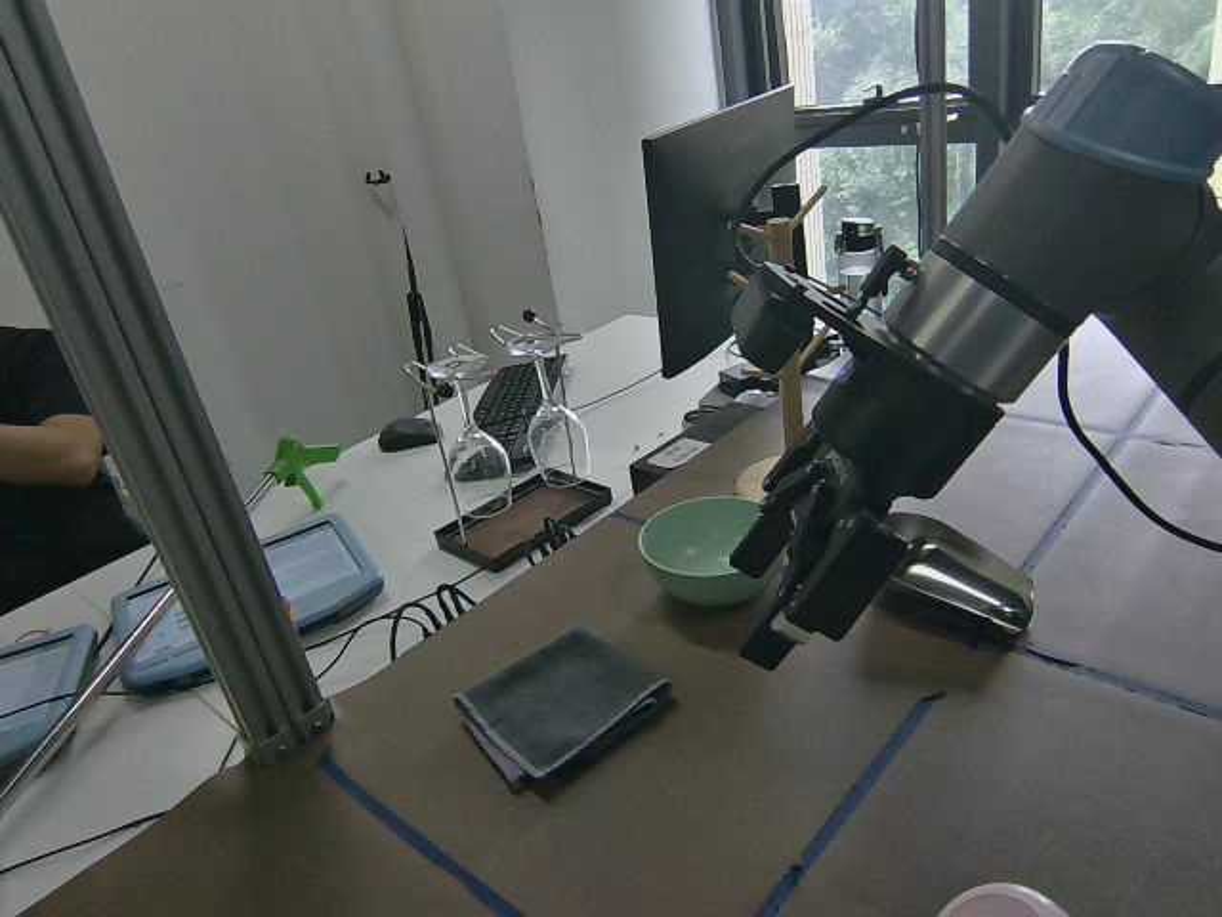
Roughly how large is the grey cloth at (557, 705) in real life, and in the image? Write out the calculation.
Physical size ≈ 14.0 cm
Opposite edges: (483, 748), (637, 660)
Size in the image = √((637 − 483)² + (748 − 660)²) = 177 px
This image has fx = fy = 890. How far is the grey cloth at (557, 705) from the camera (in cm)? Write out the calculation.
Distance from the camera = focal length × physical size ÷ size in the image = 890 × 14.0 ÷ 177 = 70.4 cm
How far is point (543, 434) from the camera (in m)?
1.222
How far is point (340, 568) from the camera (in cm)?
111.0
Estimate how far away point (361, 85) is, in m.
2.691
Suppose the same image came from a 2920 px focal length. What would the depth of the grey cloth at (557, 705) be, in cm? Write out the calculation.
Distance from the camera = focal length × physical size ÷ size in the image = 2920 × 14.0 ÷ 177 = 231.0 cm
